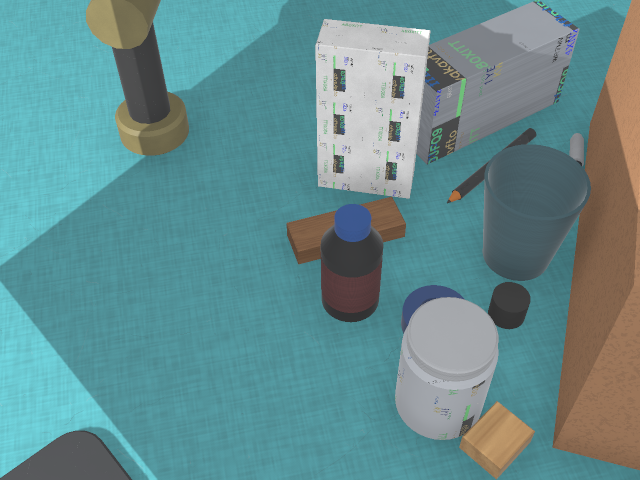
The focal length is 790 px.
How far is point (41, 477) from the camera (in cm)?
61.0
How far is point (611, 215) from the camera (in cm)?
59.6
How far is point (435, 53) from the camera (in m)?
0.797
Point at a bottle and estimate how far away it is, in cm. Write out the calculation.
Pixel: (351, 265)
Edge pixels: (321, 263), (381, 263)
Size in pixels = 381 - 321 = 60 px
Physical size ≈ 5.0 cm
Distance from the camera = focal length · physical size / size in pixels = 790 · 5.0 / 60 = 65.8 cm
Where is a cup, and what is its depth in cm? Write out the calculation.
Pixel: (532, 193)
Edge pixels: (487, 264), (557, 150)
Size in pixels = √((557 - 487)² + (264 - 150)²) = 134 px
Physical size ≈ 12.2 cm
Distance from the camera = focal length · physical size / size in pixels = 790 · 12.2 / 134 = 71.9 cm
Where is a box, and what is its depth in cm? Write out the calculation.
Pixel: (369, 105)
Edge pixels: (316, 102), (420, 114)
Size in pixels = √((420 - 316)² + (114 - 102)²) = 105 px
Physical size ≈ 9.6 cm
Distance from the camera = focal length · physical size / size in pixels = 790 · 9.6 / 105 = 72.2 cm
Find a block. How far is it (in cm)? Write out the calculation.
Pixel: (496, 439)
Edge pixels: (476, 461), (516, 417)
Size in pixels = √((516 - 476)² + (461 - 417)²) = 59 px
Physical size ≈ 4.8 cm
Distance from the camera = focal length · physical size / size in pixels = 790 · 4.8 / 59 = 64.3 cm
